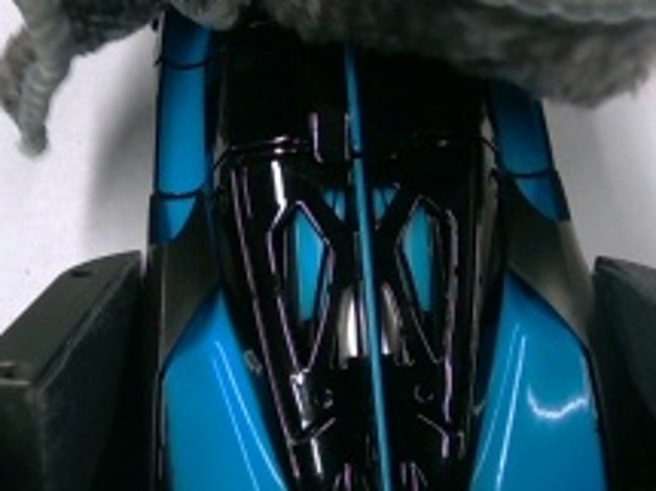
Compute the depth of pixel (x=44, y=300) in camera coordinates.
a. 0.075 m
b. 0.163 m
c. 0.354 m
a

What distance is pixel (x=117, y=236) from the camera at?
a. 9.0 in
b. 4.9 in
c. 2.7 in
b

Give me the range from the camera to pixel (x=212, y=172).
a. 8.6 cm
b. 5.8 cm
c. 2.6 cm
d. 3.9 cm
a

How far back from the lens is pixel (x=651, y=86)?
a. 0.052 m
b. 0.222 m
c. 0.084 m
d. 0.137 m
d

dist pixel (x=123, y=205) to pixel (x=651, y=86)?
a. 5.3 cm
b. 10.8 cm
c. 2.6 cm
b

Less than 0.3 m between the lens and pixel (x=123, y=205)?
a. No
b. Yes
b

